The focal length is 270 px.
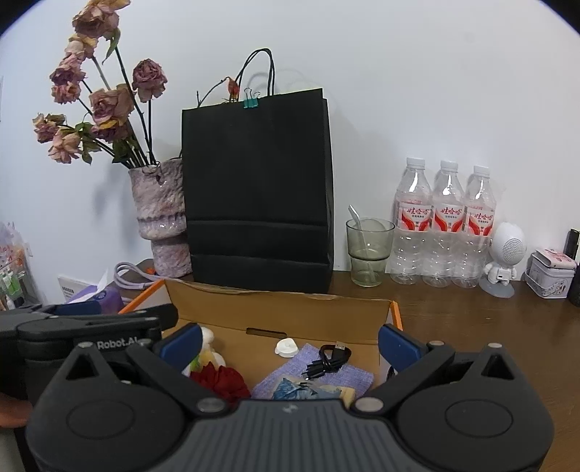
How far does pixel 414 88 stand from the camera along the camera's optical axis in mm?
368

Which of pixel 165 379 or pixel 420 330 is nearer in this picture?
pixel 165 379

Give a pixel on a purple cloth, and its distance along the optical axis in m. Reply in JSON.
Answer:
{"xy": [348, 374], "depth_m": 0.280}

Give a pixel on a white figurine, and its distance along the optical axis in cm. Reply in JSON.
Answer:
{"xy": [504, 257], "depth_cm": 38.2}

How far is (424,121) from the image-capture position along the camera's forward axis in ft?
1.280

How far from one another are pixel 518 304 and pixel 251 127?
1.853ft

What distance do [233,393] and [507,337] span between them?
1.281 ft

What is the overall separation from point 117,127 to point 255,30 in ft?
1.052

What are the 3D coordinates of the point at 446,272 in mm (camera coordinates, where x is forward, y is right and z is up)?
(447, 291, -21)

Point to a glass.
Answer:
[370, 250]

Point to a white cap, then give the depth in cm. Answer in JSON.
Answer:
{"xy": [286, 348], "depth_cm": 32.5}

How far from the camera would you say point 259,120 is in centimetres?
37.2

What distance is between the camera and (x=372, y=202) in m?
0.482

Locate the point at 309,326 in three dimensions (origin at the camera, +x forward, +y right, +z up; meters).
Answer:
(0.340, 0.023, -0.084)

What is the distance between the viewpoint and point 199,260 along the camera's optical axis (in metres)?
0.481

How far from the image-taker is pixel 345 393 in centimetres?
24.8

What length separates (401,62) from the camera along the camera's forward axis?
13.88 inches

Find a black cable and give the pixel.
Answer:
(330, 358)

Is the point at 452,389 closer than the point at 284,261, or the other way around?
the point at 452,389

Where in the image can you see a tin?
(550, 272)

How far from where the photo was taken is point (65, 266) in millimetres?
871

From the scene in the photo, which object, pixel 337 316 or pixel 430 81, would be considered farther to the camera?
pixel 430 81

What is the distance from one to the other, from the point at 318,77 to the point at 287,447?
0.518 meters
